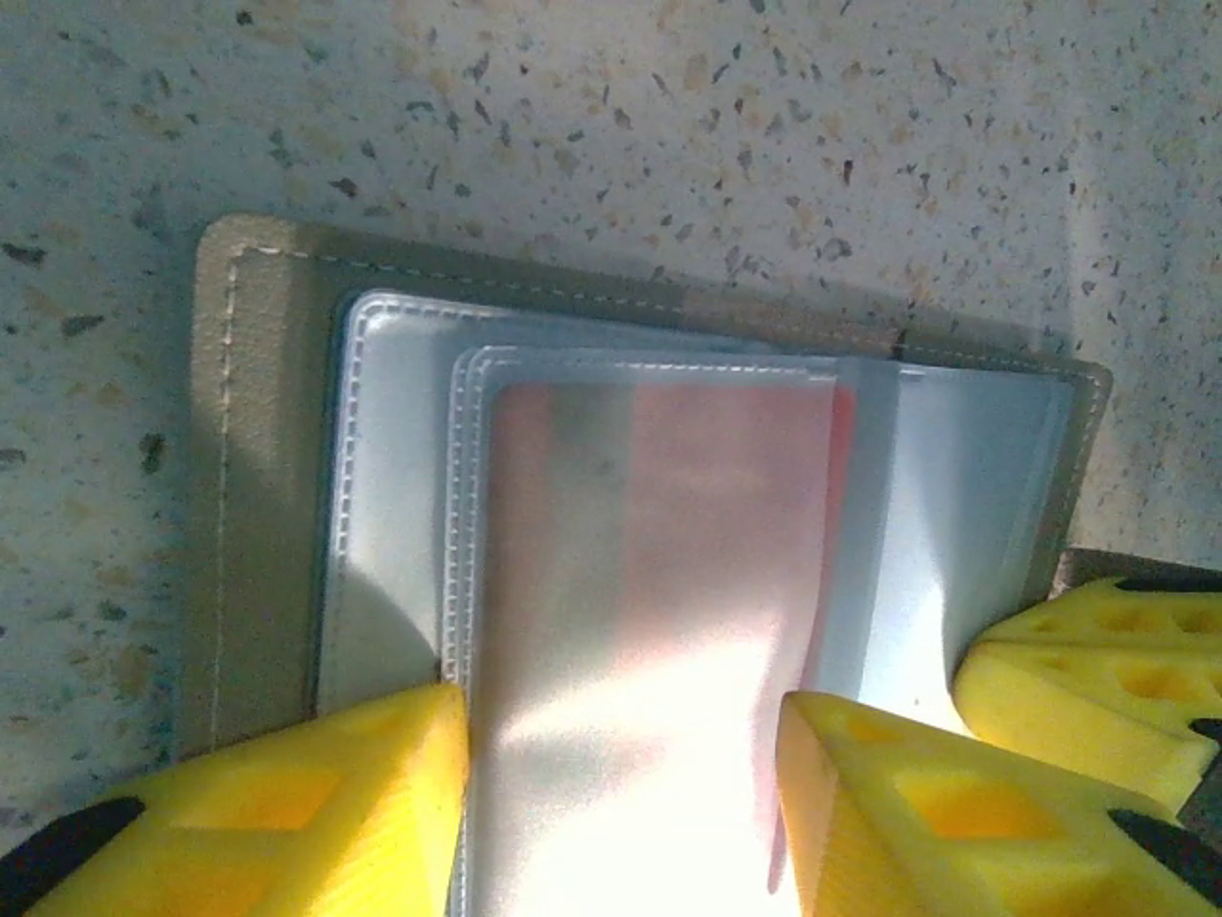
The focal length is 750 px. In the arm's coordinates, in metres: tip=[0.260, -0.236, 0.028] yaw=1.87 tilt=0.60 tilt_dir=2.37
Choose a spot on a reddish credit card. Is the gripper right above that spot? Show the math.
Reddish credit card: pixel (667, 514)
Going straight down, the gripper lands at: (587, 699)
Gap right in the picture ≈ 0.011 m
Gap up in the picture ≈ 0.024 m
Picture right, in the arm's axes = (cos(yaw), sin(yaw)) = (cos(1.87), sin(1.87)) = (-0.295, 0.956)
Picture up, in the arm's axes = (-sin(yaw), cos(yaw)) = (-0.956, -0.295)
Move = gap right * picture right + gap up * picture up = 0.011 * (-0.295, 0.956) + 0.024 * (-0.956, -0.295) = (-0.026, 0.003) m
Target = tip + move = (0.260, -0.236) + (-0.026, 0.003) = (0.234, -0.233) m
Distance to move = sqrt((-0.026)^2 + 0.003^2) = 0.026 m
Lined up (within 0.02 m)? 0.026 >= 0.02, so no
